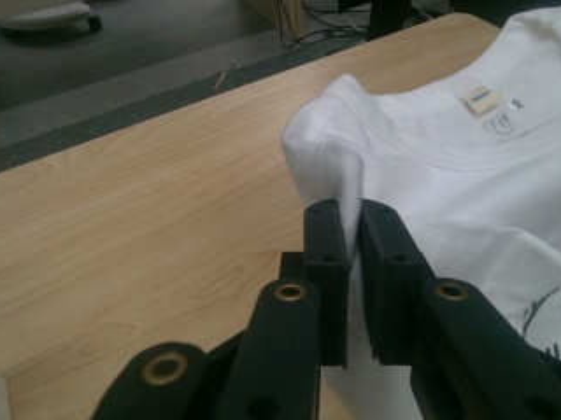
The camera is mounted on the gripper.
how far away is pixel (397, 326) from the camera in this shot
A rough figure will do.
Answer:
I'd estimate 3 in.
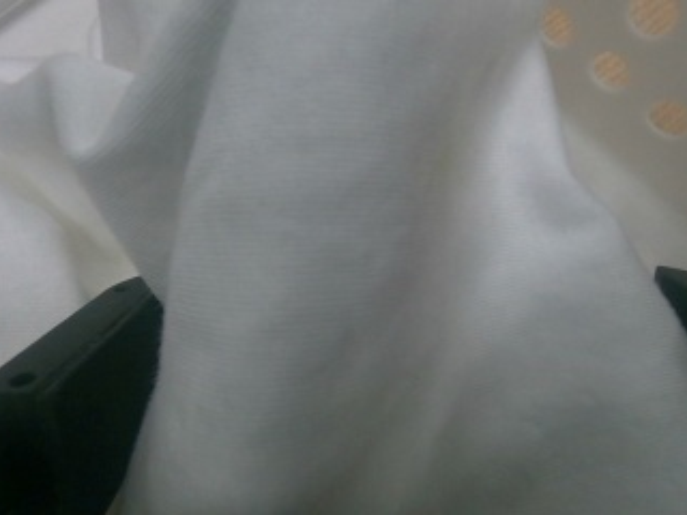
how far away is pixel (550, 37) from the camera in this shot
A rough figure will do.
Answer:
I'd estimate 4 in.
